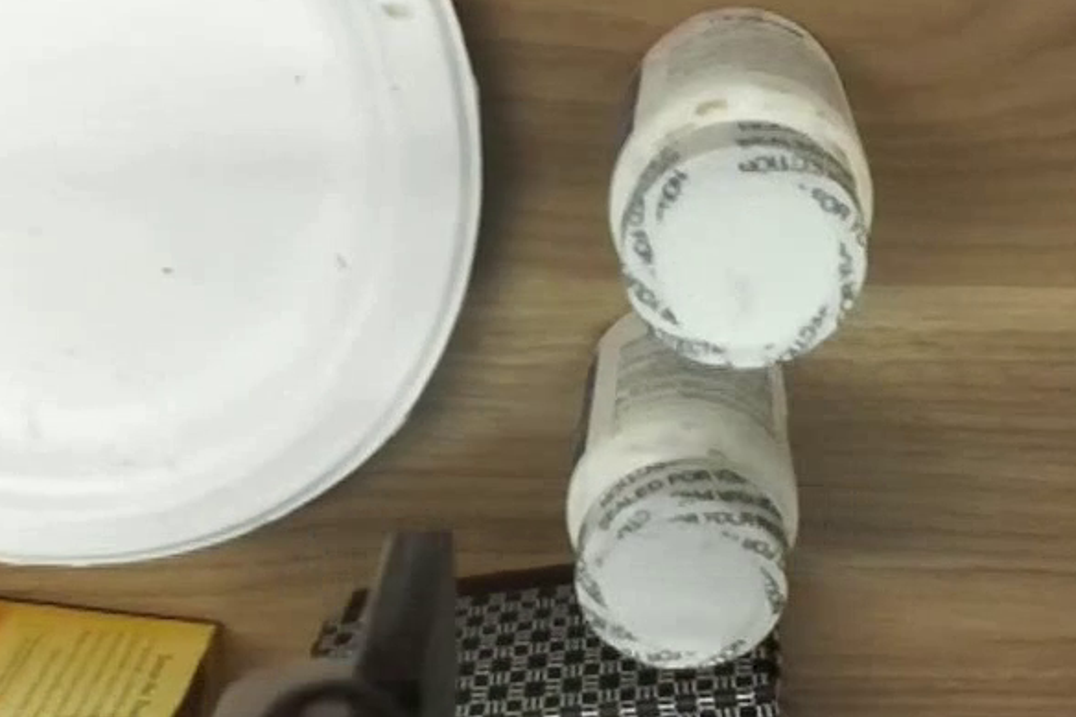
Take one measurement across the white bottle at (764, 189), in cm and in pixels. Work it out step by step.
True size ≈ 4.4 cm
Endpoints: (614, 173), (872, 202)
Size in the image = sqrt((872 - 614)^2 + (202 - 173)^2) = 260 px
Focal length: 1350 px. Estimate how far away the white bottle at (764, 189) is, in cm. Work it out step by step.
Distance from the camera = focal length * true size / size in the image = 1350 * 4.4 / 260 = 22.8 cm
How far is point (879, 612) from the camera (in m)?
0.356
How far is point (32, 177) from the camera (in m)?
0.314
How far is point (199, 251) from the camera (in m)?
0.319
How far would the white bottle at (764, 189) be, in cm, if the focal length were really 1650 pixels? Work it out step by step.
Distance from the camera = focal length * true size / size in the image = 1650 * 4.4 / 260 = 27.9 cm
